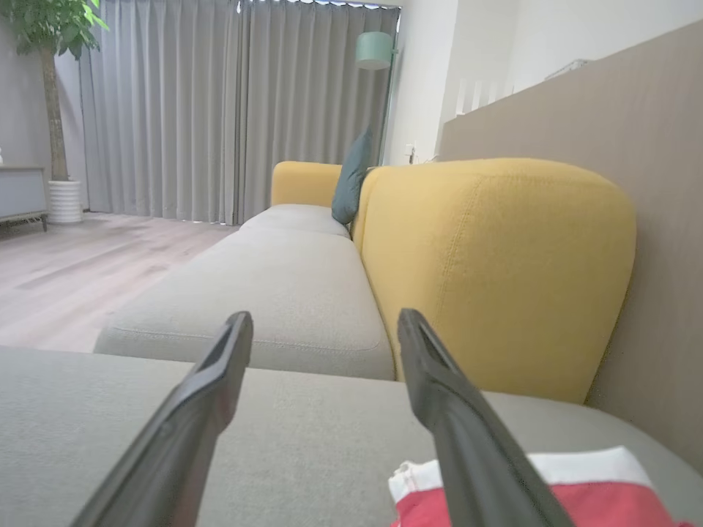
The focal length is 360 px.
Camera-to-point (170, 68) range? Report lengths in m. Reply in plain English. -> Seen from the camera, point (170, 68) lies at a depth of 3.45 m.
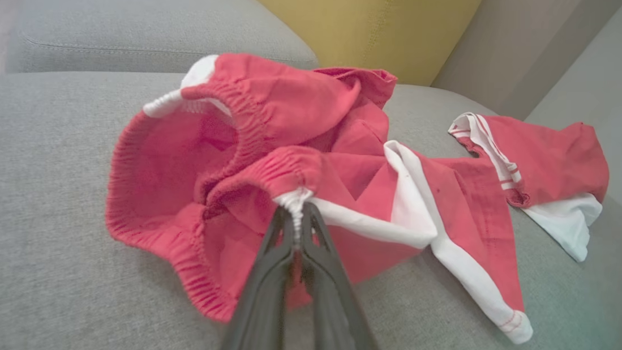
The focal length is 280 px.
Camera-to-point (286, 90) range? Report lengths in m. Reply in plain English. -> Seen from the camera, point (286, 90) lies at a depth of 0.15 m.
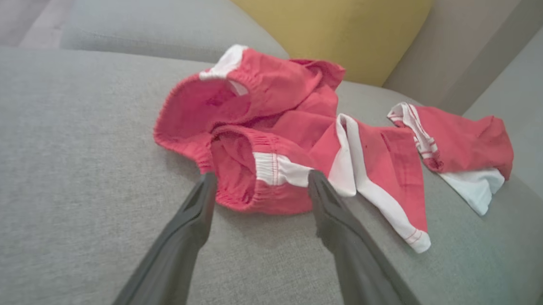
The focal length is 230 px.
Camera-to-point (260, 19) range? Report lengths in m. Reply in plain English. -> Seen from the camera, point (260, 19) lies at a depth of 0.90 m.
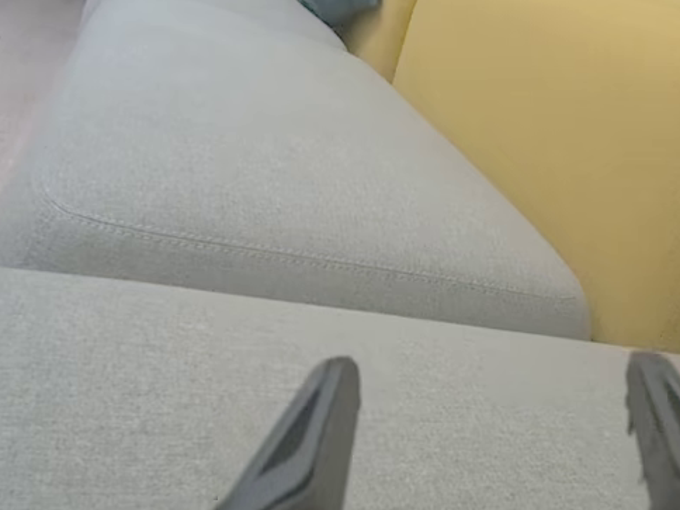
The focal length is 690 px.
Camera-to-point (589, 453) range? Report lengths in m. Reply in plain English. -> Seen from the camera, point (589, 453) lies at a depth of 0.34 m.
